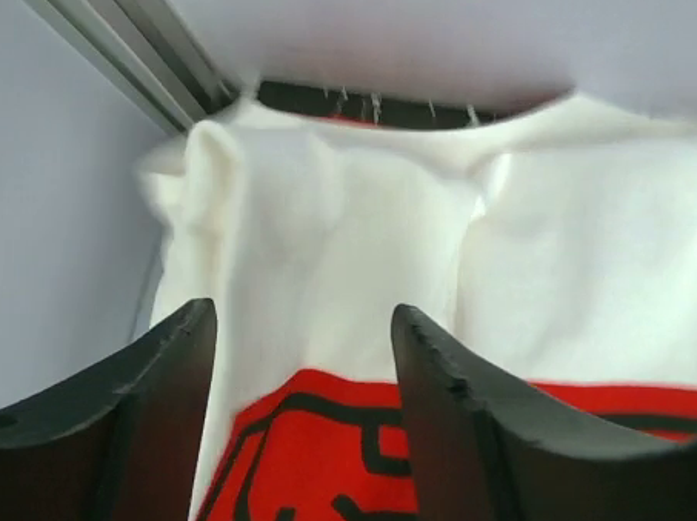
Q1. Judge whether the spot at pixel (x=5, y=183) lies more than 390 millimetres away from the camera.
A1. no

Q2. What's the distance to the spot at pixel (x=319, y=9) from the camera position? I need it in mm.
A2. 230 millimetres from the camera.

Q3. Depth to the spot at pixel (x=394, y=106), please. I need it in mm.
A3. Somewhere near 297 millimetres.

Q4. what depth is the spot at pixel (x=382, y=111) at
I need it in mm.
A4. Its depth is about 298 millimetres.

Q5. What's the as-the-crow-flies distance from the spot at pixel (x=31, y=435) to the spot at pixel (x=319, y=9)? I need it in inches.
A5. They're about 8.0 inches apart.

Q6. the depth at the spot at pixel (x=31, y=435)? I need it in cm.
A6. Around 6.7 centimetres.

